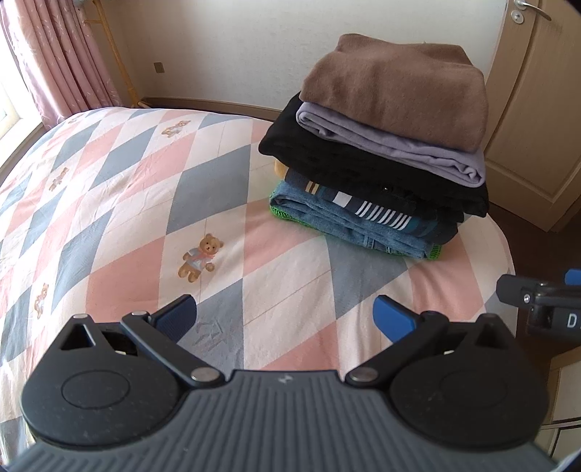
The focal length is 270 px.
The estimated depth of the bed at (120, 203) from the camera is 44 centimetres.
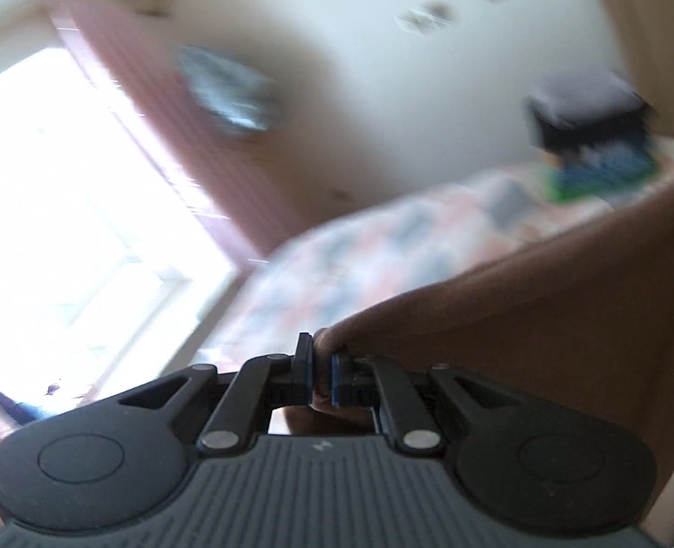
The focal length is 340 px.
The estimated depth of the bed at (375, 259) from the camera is 90 centimetres.
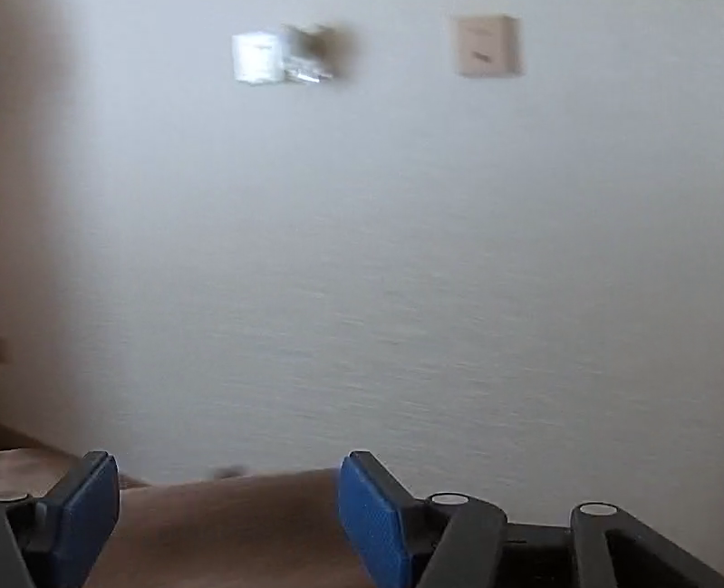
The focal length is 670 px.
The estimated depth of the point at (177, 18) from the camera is 124 centimetres.
